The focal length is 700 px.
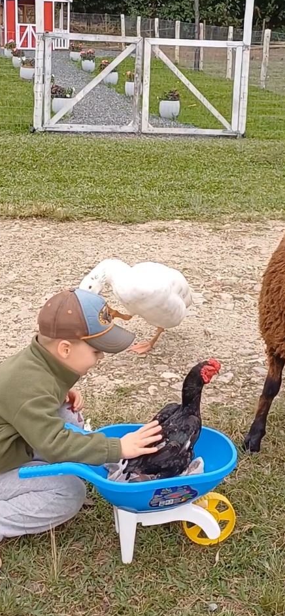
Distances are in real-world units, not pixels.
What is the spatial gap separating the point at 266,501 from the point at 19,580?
0.94 m

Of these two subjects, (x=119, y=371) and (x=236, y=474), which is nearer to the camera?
(x=236, y=474)

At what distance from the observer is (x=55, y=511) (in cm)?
238

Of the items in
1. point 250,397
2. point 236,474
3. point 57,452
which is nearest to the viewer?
point 57,452

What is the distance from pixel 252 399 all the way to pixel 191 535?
1.13 metres

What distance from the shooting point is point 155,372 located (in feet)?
12.3

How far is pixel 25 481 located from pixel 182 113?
11.5m

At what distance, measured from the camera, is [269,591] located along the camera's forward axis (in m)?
2.25

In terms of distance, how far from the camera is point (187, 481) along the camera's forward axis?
2260 millimetres

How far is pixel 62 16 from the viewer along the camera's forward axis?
989 inches

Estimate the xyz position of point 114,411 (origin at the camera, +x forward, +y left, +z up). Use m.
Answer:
(3.24, 0.13, -0.47)

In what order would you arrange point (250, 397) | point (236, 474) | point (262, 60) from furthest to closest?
1. point (262, 60)
2. point (250, 397)
3. point (236, 474)

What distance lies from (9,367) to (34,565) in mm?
641

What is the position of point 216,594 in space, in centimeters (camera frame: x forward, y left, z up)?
(227, -23, -89)

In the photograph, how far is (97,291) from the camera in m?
3.84

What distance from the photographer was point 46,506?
7.76ft

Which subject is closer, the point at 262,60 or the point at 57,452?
the point at 57,452

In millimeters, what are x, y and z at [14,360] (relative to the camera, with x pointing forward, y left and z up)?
(2329, 420, -170)

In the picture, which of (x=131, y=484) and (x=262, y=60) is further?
(x=262, y=60)

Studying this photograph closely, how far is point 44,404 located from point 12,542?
22.4 inches

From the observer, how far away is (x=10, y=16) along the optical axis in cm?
2555

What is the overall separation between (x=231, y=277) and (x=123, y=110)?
8409mm

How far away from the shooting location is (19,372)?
7.33ft
